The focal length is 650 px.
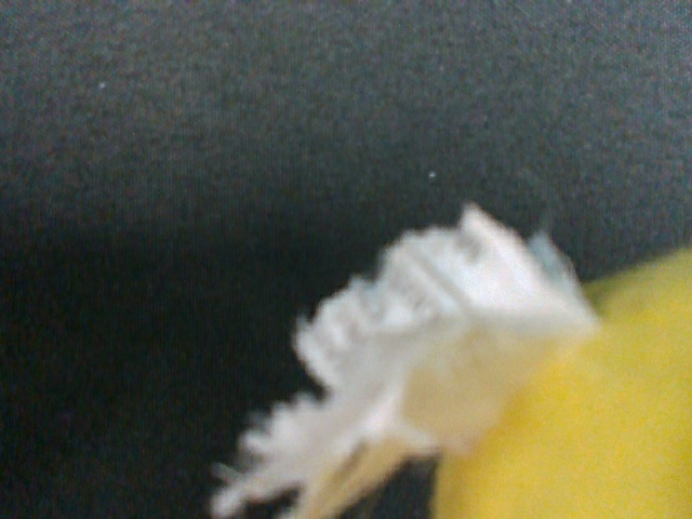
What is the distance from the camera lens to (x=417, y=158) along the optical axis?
101 millimetres

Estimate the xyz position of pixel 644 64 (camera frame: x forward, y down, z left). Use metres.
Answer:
(0.101, -0.030, -0.045)

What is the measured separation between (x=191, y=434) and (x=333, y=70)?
0.060 metres

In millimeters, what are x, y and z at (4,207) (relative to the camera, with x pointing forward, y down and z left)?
(102, -8, 53)

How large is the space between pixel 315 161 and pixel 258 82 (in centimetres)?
1.5

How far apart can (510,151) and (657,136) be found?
0.022m

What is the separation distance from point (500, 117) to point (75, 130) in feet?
0.215

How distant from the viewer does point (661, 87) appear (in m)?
0.101

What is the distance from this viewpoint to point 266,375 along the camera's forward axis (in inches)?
4.00

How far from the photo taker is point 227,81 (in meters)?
0.102

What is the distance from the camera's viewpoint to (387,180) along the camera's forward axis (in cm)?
10.2

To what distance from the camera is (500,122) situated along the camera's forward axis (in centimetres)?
10.1

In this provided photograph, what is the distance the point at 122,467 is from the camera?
102mm

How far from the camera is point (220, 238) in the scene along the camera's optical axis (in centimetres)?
10.2

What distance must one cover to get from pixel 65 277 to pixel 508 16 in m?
0.079

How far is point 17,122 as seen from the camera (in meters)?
0.102

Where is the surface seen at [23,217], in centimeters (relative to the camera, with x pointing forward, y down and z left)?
(10.2, -0.7, 5.0)

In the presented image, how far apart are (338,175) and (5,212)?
52mm
